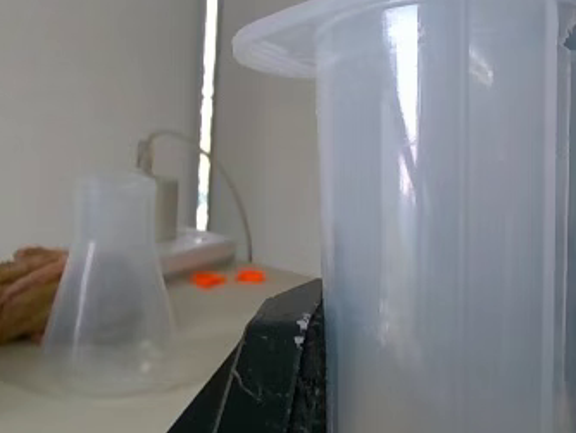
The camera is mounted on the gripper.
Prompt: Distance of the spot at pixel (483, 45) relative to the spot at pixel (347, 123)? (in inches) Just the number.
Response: 0.7

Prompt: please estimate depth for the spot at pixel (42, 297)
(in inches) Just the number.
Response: 18.9

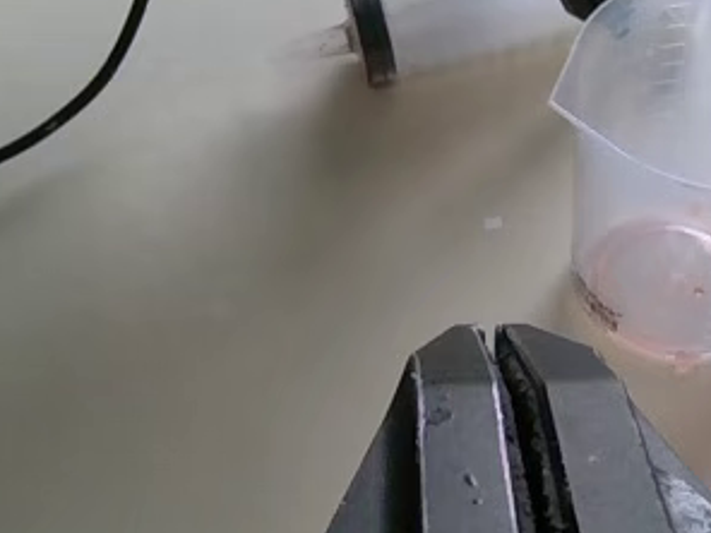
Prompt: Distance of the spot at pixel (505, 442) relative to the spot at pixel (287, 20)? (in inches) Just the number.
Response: 12.6

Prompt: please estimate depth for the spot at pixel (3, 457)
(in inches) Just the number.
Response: 11.1

